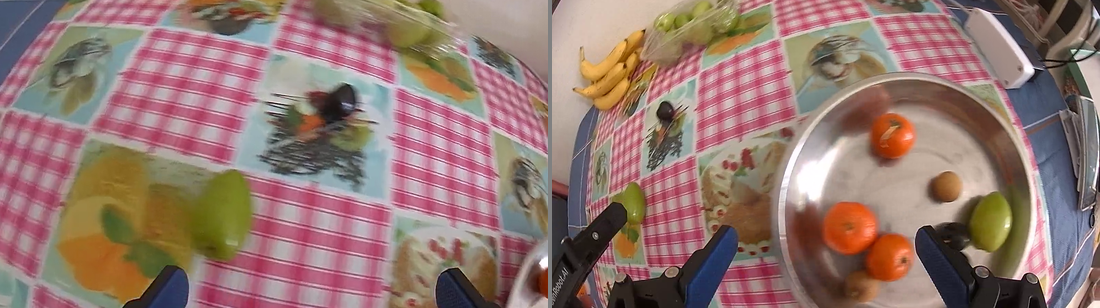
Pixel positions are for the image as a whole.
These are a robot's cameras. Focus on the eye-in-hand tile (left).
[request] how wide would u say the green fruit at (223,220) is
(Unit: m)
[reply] 0.04
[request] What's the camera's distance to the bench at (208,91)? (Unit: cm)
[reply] 23
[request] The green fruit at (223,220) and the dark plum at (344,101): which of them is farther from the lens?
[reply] dark plum
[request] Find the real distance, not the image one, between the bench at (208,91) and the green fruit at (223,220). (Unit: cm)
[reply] 12
